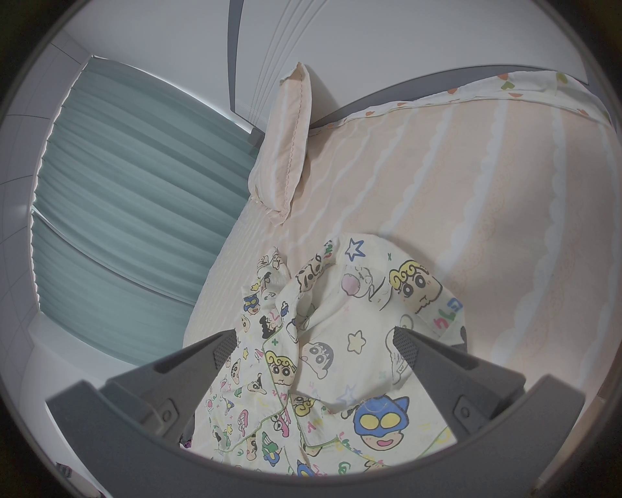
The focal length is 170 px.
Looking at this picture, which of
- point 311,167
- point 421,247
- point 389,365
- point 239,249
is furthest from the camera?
point 239,249

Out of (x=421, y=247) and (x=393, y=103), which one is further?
(x=393, y=103)

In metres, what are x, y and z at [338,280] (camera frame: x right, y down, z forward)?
(0.032, 0.035, 0.192)

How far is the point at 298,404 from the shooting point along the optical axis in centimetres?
14.5

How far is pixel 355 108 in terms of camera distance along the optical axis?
0.37 metres

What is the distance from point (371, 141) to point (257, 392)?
46.3 cm

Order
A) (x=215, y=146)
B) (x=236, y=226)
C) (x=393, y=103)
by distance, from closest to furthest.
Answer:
(x=393, y=103), (x=236, y=226), (x=215, y=146)

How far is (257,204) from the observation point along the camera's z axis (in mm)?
753

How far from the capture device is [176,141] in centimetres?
101.0

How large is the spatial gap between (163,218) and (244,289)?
1455 mm

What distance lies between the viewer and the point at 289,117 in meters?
0.37

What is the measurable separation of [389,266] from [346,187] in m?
0.18

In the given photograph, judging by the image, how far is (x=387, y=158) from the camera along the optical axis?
0.745ft

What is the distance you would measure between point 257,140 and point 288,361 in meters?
1.51

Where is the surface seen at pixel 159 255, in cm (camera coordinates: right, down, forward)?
(-142.8, 5.0, 124.2)

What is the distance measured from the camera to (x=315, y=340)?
0.18 metres

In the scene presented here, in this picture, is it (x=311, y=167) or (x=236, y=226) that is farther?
(x=236, y=226)

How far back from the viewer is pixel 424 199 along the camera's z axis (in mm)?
159

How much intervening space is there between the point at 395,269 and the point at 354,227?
0.339 ft

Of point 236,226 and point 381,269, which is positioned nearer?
point 381,269

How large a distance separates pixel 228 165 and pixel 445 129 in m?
1.58

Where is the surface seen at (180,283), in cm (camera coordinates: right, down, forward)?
(-130.8, 33.7, 141.2)

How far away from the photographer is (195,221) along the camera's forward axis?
131.9 cm
